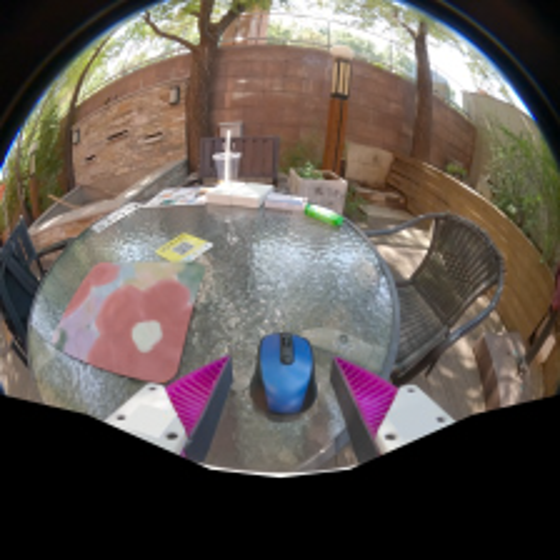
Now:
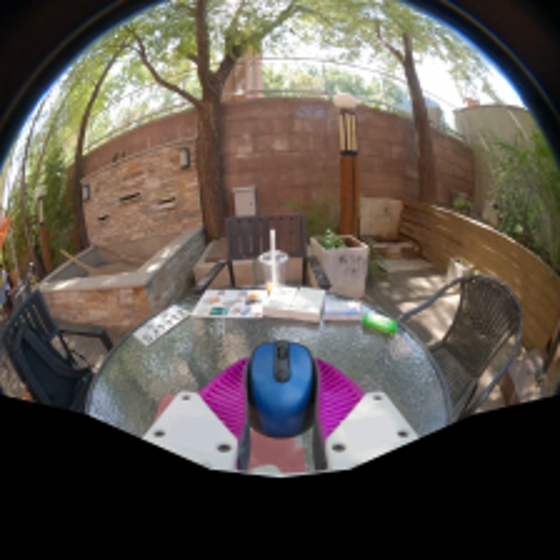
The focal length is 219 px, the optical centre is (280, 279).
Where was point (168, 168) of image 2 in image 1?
[157, 105]
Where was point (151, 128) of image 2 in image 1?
[145, 72]
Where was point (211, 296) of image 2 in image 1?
[166, 193]
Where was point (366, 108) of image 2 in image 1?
[366, 64]
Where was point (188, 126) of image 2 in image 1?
[182, 67]
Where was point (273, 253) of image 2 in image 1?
[227, 154]
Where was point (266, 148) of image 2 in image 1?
[258, 89]
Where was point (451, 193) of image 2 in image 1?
[446, 159]
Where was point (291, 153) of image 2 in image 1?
[283, 95]
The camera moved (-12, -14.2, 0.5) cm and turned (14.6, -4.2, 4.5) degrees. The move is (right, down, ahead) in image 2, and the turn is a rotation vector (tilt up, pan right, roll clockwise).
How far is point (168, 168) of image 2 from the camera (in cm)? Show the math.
In image 1: (157, 105)
Lens distortion: too large to triangulate
Estimated depth: about 264.9 cm
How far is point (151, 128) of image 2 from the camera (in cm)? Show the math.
In image 1: (145, 72)
Lens distortion: too large to triangulate
Estimated depth: about 246.9 cm
